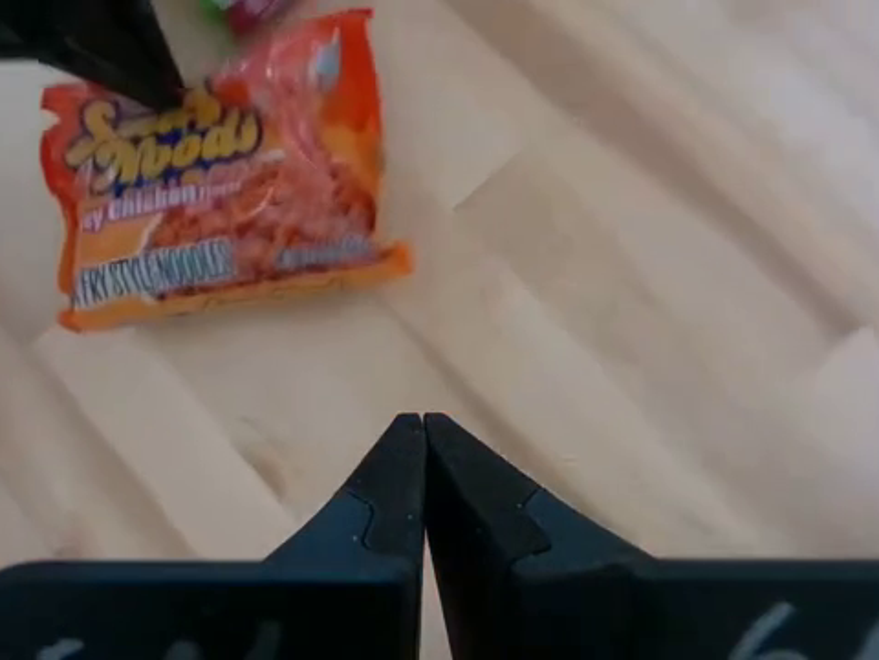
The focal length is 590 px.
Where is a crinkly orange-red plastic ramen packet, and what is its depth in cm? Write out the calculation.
Position in the image: (218, 191)
Endpoints: (59, 198), (382, 143)
Size in pixels = √((382 − 59)² + (198 − 143)²) = 328 px
Real size ≈ 13.3 cm
Depth = focal length × real size / size in pixels = 590 × 13.3 / 328 = 23.9 cm
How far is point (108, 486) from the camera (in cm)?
25.9
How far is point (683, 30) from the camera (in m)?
0.26
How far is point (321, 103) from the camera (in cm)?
22.8
